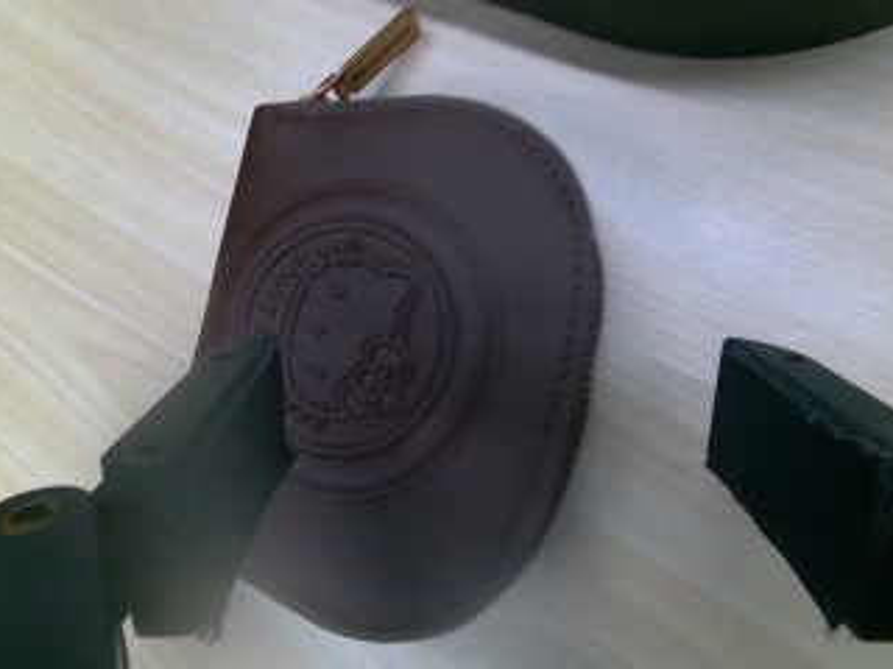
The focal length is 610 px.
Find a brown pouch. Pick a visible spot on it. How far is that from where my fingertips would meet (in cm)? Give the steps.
Where the fingertips would meet: pixel (490, 380), depth ≈ 11.2 cm
Brown pouch: pixel (408, 260), depth ≈ 11.9 cm
Ahead = object depth - fingertip depth = 11.9 - 11.2 = 0.7 cm
Right of the fingertips ≈ -1.5 cm
Down from the fingertips ≈ -2.3 cm
Total distance = √(ahead² + right² + down²) = √(0.7² + (-1.5)² + (-2.3)²) = 2.8 cm
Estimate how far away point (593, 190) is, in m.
0.13
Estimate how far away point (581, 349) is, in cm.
10.9
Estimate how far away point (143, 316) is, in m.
0.17
